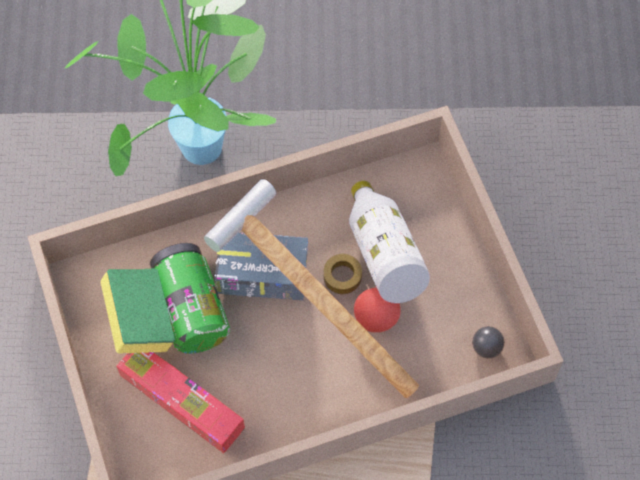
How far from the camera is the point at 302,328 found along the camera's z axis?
1858 mm

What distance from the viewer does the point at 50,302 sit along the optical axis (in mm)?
1799

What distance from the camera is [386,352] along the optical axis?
1.786m

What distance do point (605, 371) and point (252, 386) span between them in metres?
0.468

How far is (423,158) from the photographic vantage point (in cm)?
196.8

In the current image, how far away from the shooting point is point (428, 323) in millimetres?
1860

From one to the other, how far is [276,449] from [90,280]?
0.376 metres

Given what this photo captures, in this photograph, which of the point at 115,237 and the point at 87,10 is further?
the point at 87,10

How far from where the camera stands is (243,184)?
1.892m

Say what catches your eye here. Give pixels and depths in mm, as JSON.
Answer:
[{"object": "box", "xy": [257, 269], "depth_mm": 1794}]

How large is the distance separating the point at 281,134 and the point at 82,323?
0.396 m

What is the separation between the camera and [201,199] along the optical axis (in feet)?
6.195

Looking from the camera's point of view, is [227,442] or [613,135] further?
[613,135]

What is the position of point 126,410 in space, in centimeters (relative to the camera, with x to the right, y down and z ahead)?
(-25.3, 22.3, 181.0)

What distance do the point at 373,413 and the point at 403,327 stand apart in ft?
0.419

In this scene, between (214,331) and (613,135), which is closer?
(214,331)

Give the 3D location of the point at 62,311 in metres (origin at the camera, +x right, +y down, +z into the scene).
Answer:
(-0.346, 0.096, 1.857)

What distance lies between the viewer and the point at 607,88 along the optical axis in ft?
9.345
